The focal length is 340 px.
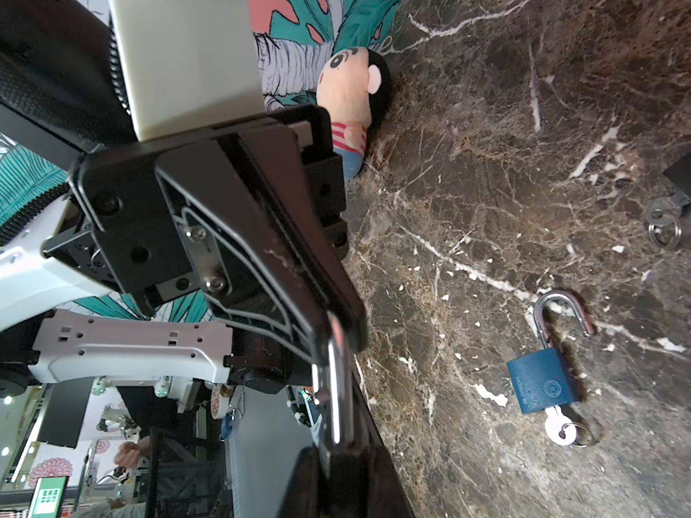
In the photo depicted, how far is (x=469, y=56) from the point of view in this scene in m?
0.384

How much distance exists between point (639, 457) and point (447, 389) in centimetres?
14.2

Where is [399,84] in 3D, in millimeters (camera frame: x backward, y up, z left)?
(-496, 232, -77)

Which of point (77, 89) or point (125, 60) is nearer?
point (125, 60)

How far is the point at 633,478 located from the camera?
0.194 meters

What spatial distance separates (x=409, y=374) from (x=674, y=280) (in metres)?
0.227

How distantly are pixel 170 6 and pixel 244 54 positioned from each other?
0.025 metres

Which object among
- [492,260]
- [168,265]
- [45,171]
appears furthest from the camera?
[45,171]

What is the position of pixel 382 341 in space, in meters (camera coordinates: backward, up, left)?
(-0.410, -0.093, -0.044)

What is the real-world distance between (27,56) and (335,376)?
179mm

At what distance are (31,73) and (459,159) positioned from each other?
0.336 metres

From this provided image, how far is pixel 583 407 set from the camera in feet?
0.731

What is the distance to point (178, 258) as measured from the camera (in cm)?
13.6

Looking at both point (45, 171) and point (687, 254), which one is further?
point (45, 171)

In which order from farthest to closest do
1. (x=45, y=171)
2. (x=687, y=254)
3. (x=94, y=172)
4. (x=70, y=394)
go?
1. (x=70, y=394)
2. (x=45, y=171)
3. (x=687, y=254)
4. (x=94, y=172)

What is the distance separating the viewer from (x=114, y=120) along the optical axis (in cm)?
16.3

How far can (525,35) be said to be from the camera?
12.85 inches

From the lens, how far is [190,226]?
0.116m

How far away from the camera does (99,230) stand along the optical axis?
118mm

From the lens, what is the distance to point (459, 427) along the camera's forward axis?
11.65 inches

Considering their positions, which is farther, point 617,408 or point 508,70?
point 508,70

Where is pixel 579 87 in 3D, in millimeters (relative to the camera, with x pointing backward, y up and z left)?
(-271, 124, -180)

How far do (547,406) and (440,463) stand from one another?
0.403ft
